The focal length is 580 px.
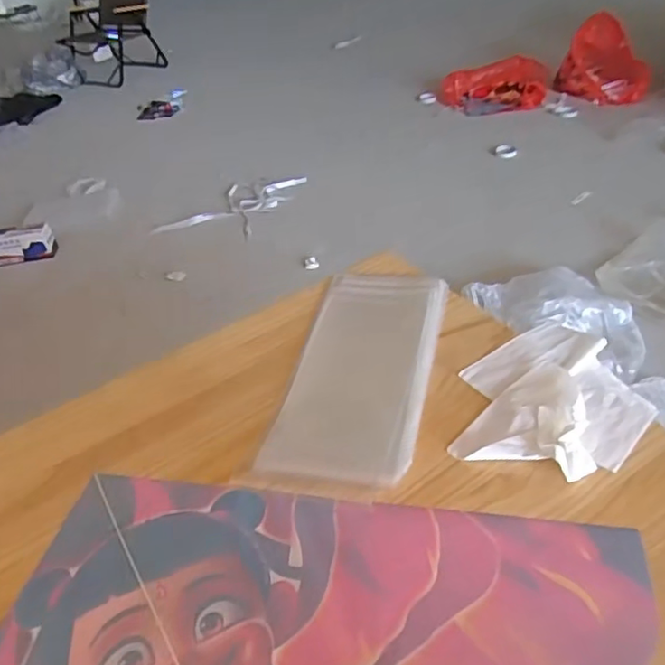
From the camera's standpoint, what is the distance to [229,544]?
531mm

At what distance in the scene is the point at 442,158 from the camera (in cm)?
207.1

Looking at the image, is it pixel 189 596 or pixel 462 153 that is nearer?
pixel 189 596

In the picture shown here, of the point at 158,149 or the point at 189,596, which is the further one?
the point at 158,149

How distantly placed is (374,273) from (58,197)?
1851 mm

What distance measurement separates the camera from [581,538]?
49.7 centimetres

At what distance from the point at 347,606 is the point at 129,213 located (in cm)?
191.4

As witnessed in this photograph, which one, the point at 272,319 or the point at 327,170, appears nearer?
the point at 272,319

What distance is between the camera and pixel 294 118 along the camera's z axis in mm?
2636

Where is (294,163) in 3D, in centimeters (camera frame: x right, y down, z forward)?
(-14.6, -64.2, 222.2)

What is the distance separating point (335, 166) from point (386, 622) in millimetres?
1883

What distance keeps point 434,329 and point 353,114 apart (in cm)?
209.8

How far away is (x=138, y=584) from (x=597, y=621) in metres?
0.377

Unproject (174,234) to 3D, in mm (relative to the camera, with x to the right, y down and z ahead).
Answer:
(-533, -331, 1971)

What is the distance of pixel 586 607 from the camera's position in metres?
0.454

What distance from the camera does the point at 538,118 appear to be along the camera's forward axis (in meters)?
2.117

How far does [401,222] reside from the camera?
1876 millimetres

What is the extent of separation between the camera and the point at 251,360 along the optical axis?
722 mm

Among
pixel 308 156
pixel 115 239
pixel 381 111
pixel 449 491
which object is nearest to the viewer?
pixel 449 491

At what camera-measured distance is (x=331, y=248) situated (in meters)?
1.850

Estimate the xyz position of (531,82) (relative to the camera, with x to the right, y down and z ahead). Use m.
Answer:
(0.776, -0.973, 2.273)

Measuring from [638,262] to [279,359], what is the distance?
1.178 meters

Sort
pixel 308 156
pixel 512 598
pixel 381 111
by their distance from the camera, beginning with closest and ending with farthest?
pixel 512 598 < pixel 308 156 < pixel 381 111
